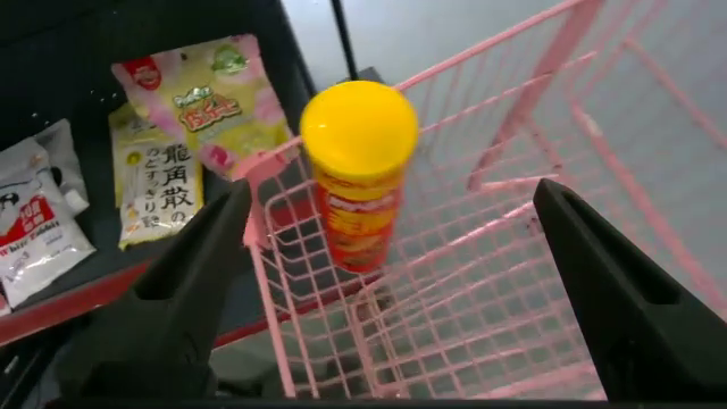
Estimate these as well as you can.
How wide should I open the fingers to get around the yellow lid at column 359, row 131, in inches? Around 2.6 in across.
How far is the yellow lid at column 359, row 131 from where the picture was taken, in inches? I'd estimate 8.2 in.
